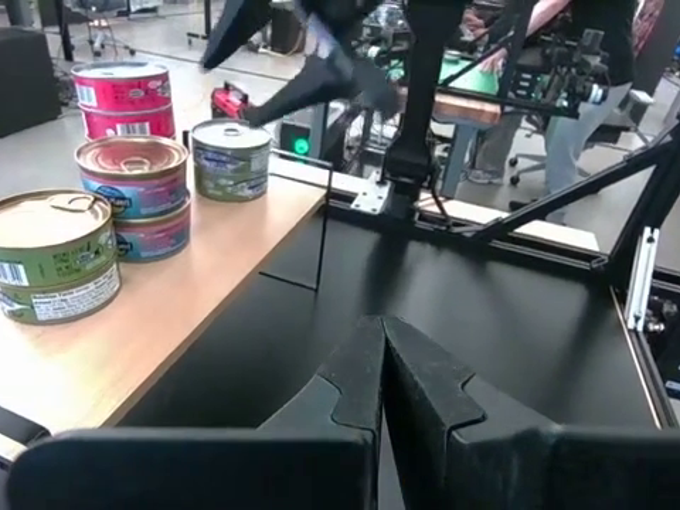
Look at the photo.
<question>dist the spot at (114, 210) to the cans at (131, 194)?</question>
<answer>A string stretched from the spot at (114, 210) to the cans at (131, 194) would measure 2.1cm.</answer>
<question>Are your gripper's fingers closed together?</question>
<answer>Yes, they are.</answer>
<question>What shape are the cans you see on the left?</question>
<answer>They are short, round cylinders.</answer>
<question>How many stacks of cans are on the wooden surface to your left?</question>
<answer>Four stacks.</answer>
